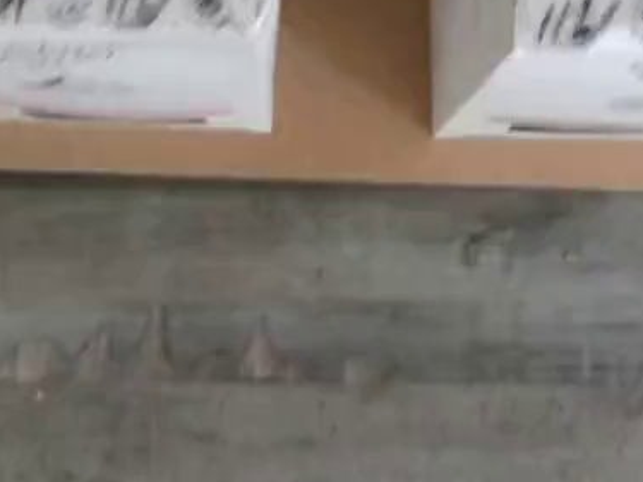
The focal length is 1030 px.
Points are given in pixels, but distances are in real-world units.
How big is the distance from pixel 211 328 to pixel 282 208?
68 millimetres

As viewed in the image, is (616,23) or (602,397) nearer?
(616,23)

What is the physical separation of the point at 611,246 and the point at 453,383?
0.104 m

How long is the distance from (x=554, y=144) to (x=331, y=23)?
109 mm

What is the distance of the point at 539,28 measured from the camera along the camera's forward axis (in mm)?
259

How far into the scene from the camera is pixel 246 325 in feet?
1.664

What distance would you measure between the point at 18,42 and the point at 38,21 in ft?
0.037

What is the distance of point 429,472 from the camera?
1.656 feet

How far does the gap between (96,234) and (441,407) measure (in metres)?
0.189

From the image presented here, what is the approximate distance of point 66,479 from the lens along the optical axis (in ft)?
1.638

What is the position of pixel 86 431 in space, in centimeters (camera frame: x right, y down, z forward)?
(-11.3, 9.2, 50.1)

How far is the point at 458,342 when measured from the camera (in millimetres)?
510

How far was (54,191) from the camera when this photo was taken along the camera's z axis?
0.509 metres

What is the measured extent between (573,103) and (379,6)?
13.3 cm

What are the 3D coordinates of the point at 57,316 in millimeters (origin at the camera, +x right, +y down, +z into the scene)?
(-129, 37, 505)

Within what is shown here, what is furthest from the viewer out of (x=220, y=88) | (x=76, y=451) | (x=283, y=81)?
(x=76, y=451)

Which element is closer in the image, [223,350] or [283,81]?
[283,81]

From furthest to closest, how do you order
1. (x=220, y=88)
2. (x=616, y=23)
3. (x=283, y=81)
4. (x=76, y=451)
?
(x=76, y=451), (x=283, y=81), (x=220, y=88), (x=616, y=23)

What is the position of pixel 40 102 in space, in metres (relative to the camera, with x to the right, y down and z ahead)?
(-0.099, -0.049, 0.361)

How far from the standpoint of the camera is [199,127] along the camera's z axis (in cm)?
42.9

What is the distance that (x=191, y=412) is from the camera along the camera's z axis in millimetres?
503

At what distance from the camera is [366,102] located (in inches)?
17.46
